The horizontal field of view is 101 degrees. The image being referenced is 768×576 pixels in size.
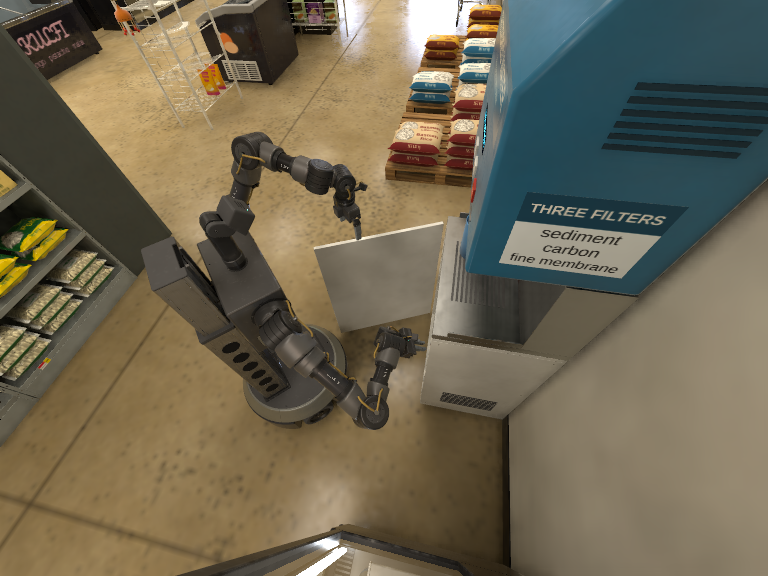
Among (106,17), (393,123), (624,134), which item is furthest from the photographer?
(106,17)

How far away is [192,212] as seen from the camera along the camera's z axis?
279.9cm

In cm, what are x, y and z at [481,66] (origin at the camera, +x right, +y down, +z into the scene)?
(98.8, -224.5, 321.5)

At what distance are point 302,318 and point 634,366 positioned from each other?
1798 millimetres

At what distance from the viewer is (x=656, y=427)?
633 millimetres

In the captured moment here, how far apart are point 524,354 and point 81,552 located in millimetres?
2151

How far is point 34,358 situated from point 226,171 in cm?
208.0

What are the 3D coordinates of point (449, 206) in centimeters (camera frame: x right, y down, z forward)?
(55.9, -69.6, 270.9)

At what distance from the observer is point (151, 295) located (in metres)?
2.293

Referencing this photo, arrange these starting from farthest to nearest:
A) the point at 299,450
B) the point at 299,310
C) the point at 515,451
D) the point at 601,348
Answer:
1. the point at 299,310
2. the point at 299,450
3. the point at 515,451
4. the point at 601,348

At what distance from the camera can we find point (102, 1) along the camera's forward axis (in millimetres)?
5455

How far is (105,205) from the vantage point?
2100mm

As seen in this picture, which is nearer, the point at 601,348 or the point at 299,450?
the point at 601,348

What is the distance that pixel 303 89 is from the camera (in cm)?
410.3

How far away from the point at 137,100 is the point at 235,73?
4.317ft

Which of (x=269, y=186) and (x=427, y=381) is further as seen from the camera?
(x=269, y=186)

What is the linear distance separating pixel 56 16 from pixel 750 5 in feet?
24.451

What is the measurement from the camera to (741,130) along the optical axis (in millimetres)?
428

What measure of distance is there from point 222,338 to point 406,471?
1123 mm

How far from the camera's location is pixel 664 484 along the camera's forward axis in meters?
0.593

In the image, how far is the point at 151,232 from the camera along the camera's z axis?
2.463m

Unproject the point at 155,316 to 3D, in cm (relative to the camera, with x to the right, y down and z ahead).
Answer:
(-157.6, 19.7, 218.8)

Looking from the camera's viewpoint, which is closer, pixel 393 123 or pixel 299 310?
pixel 299 310
